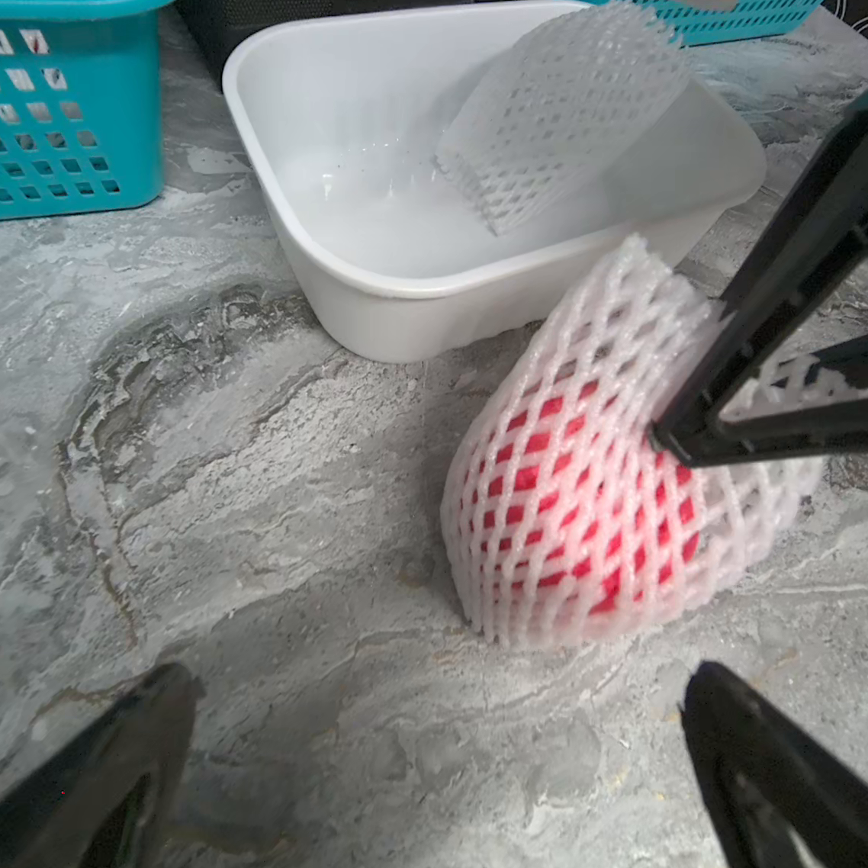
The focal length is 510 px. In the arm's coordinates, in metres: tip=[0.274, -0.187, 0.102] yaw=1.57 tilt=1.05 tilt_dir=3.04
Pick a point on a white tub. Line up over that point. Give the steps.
White tub: at (345, 94)
Where the gripper would land: (397, 726)
Gap right in the image ≈ -0.043 m
Gap up in the image ≈ 0.262 m
Image right, in the arm's axes = (cos(yaw), sin(yaw)) = (cos(1.57), sin(1.57)) = (0.001, 1.000)
Image up, in the arm's axes = (-sin(yaw), cos(yaw)) = (-1.000, 0.001)
Move = gap right * image right + gap up * image up = -0.043 * (0.001, 1.000) + 0.262 * (-1.000, 0.001) = (-0.262, -0.043) m
Target = tip + move = (0.274, -0.187) + (-0.262, -0.043) = (0.012, -0.230) m
Distance to move = sqrt((-0.262)^2 + (-0.043)^2) = 0.266 m
Lined up before the move (within 0.02 m)? 0.266 >= 0.02, so no
